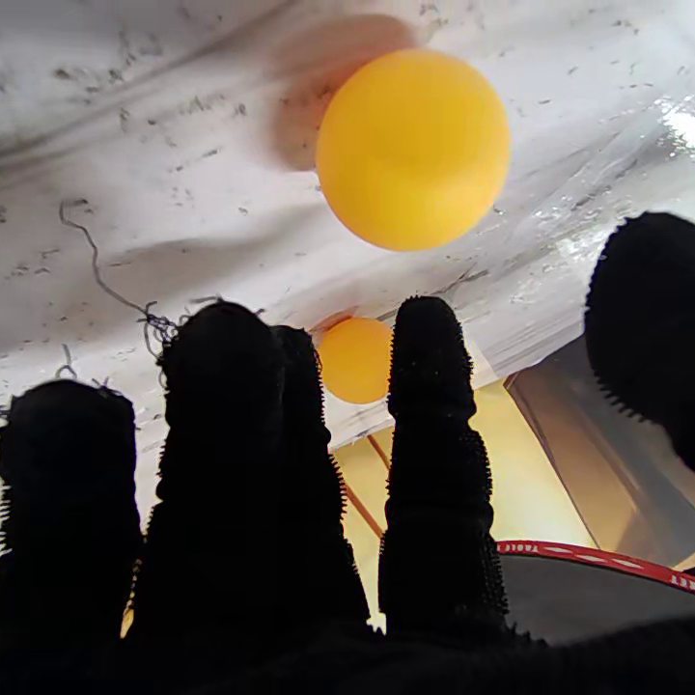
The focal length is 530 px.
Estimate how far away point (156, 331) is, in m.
0.169
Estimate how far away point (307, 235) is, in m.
0.161
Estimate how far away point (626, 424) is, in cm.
101.5
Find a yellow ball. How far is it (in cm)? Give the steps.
Location: (412, 143)
Opposite edges: (389, 248), (438, 53)
Span in pixels = √((438 - 389)² + (248 - 53)²) = 201 px
True span ≈ 3.7 cm
Depth = focal length × true span / span in pixels = 530 × 3.7 / 201 = 9.8 cm
